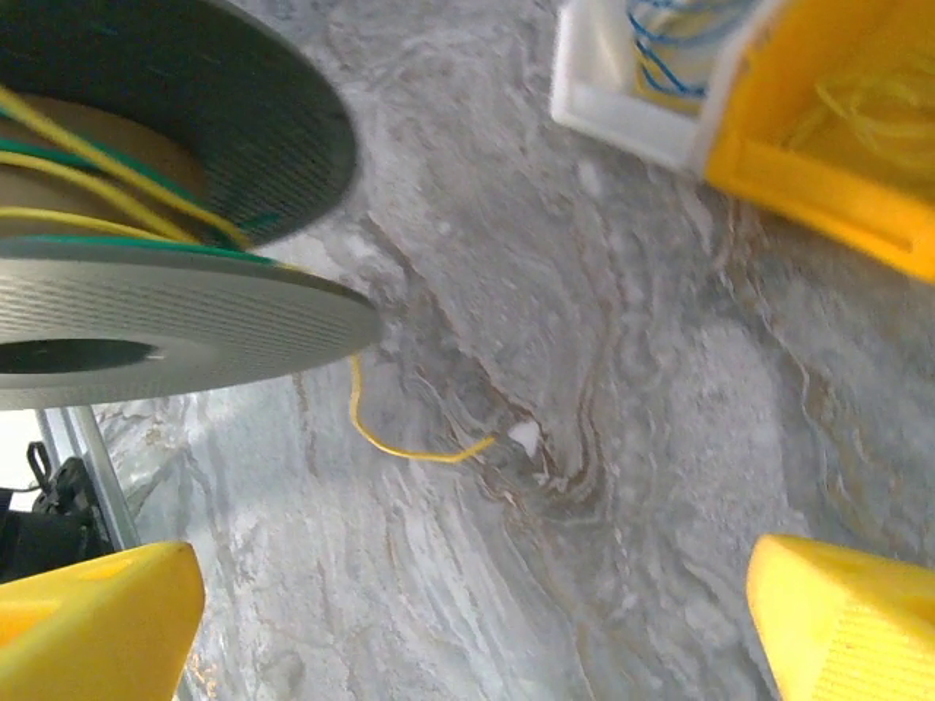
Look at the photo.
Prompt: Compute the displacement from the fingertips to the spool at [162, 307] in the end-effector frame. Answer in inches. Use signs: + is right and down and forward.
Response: (-2.9, -1.0, 2.2)

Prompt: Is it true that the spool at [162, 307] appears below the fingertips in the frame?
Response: no

